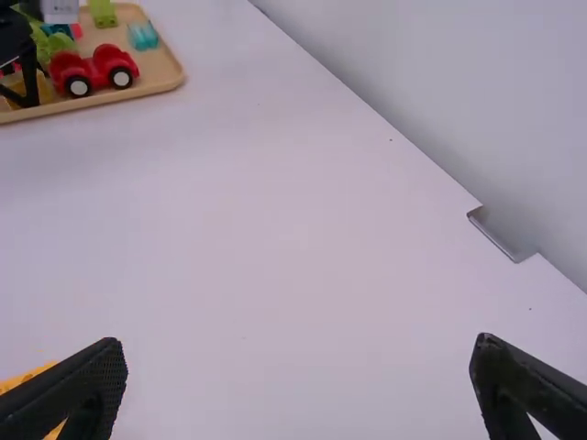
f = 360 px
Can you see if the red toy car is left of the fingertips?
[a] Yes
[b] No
a

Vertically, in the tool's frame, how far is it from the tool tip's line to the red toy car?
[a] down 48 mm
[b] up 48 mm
b

